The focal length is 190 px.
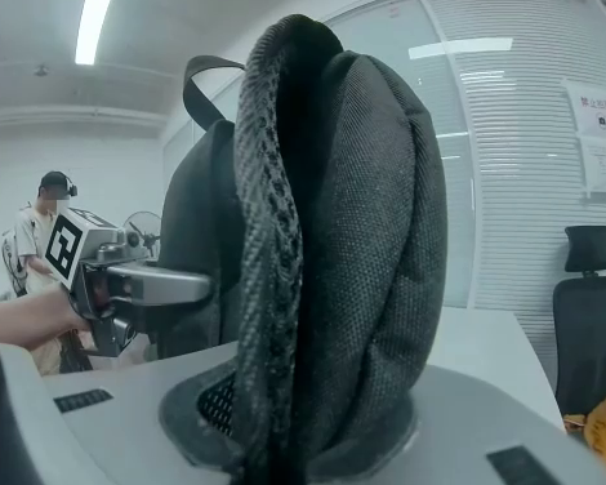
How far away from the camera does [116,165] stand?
1972 millimetres

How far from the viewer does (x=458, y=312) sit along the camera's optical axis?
695 mm

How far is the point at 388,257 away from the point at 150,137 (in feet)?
11.891

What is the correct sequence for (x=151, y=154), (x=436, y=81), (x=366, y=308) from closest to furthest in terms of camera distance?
(x=366, y=308), (x=436, y=81), (x=151, y=154)

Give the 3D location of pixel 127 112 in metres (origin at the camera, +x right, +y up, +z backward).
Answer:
(-2.357, 1.760, -1.739)

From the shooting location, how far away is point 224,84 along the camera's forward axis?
136.4 cm

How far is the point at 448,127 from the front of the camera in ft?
2.143

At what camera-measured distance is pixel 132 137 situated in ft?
6.839

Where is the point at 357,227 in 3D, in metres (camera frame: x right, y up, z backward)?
(0.019, 0.005, -0.067)

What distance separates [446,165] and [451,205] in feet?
0.558

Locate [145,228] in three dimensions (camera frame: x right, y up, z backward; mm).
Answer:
(-2068, 171, -2107)

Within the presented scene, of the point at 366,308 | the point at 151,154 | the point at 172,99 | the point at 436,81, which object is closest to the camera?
the point at 366,308

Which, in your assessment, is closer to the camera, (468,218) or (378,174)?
(378,174)

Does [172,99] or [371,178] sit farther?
[172,99]

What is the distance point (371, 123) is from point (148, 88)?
359.6cm

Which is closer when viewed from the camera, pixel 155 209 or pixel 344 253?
pixel 344 253

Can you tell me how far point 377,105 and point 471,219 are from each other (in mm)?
901

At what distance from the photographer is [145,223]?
6.910 feet

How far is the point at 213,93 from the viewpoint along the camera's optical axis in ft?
4.824

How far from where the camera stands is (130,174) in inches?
83.84

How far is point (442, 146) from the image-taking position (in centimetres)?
68.7

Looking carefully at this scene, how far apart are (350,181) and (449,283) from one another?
0.961 m

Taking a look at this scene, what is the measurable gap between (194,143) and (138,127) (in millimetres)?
1484
